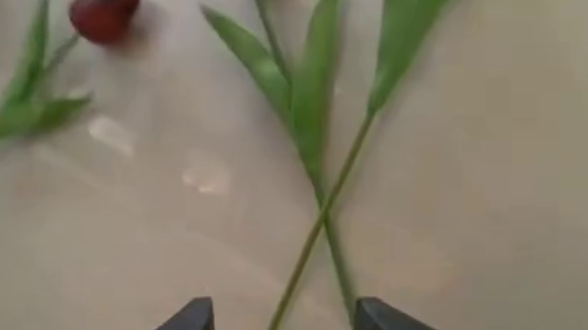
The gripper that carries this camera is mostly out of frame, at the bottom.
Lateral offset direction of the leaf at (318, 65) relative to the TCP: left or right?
right

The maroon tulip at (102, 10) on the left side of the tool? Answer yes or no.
yes

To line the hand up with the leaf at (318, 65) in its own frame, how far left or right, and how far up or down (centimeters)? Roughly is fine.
3 centimeters right and 5 centimeters up

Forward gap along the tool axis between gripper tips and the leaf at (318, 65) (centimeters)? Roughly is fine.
17 centimeters

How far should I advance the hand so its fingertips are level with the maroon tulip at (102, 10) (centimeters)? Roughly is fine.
23 centimeters

